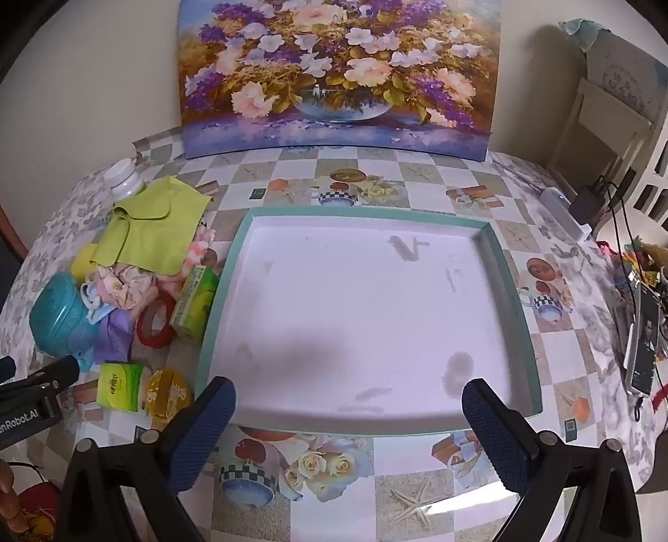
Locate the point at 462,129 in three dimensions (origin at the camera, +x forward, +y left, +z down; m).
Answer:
(0.424, -0.235, -0.273)

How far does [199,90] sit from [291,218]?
14.12 inches

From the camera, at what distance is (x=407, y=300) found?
0.264 m

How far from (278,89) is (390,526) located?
1.967ft

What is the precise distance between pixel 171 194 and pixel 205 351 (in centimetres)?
17.7

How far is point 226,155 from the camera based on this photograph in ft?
1.514

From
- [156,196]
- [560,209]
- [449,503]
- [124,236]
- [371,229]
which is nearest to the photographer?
[449,503]

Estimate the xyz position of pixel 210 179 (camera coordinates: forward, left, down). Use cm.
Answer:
(41.3, 21.0, -16.0)

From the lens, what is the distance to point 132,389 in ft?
0.602

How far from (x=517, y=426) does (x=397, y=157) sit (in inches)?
17.89

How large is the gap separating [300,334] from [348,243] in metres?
0.121

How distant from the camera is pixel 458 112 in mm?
405

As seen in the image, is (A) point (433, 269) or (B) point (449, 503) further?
(A) point (433, 269)

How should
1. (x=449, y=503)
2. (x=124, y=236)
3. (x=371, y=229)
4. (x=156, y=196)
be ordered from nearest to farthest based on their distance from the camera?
(x=449, y=503) < (x=124, y=236) < (x=156, y=196) < (x=371, y=229)

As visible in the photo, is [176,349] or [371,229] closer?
[176,349]

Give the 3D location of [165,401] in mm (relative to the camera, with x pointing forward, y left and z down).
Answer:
(185, 150, 109)

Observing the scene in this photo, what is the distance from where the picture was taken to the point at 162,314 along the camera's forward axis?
25.4 cm

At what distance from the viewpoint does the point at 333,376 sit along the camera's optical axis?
0.219 metres

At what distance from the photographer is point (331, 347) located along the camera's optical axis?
0.771 feet

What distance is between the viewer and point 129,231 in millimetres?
215

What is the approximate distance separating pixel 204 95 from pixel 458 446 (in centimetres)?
63.5

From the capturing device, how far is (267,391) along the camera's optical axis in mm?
210

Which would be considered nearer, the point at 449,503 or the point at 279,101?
the point at 449,503
